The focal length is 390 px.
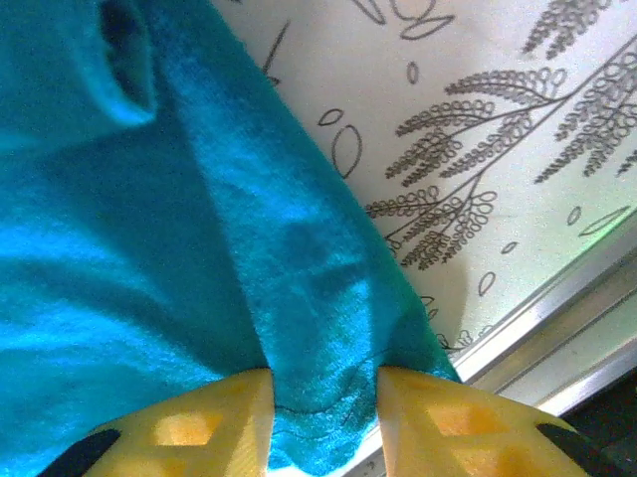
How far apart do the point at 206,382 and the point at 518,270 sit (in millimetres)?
68

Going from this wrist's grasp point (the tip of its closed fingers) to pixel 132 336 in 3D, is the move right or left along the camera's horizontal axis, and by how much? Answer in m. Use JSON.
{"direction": "left", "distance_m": 0.037}

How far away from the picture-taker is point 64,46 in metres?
0.050

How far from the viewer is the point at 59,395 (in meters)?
0.081

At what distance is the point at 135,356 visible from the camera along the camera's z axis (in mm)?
77

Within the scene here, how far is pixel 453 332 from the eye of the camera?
0.085 metres

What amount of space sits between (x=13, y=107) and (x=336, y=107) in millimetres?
46

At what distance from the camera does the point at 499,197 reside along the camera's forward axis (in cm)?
6.9

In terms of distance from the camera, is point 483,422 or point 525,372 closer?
point 483,422

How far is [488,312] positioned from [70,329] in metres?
0.083

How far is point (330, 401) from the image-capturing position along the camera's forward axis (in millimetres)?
87

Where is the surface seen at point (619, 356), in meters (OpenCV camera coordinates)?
(0.071, 0.028, 0.092)

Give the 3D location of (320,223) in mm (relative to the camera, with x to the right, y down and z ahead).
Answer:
(0, -3, 65)

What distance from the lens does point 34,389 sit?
0.079m

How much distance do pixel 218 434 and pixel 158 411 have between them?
0.014 m

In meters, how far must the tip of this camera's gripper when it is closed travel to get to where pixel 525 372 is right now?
0.057

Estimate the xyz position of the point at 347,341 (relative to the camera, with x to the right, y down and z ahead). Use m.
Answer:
(0.005, 0.021, 0.078)

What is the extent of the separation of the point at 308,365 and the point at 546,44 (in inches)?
2.78

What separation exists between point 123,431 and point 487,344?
86 millimetres

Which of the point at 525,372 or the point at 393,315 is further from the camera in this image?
the point at 525,372

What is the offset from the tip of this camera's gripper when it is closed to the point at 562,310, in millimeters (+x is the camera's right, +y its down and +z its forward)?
(60, -17, 4)

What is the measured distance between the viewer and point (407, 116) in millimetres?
61

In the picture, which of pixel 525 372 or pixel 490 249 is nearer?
pixel 490 249

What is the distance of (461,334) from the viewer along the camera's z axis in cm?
8.5
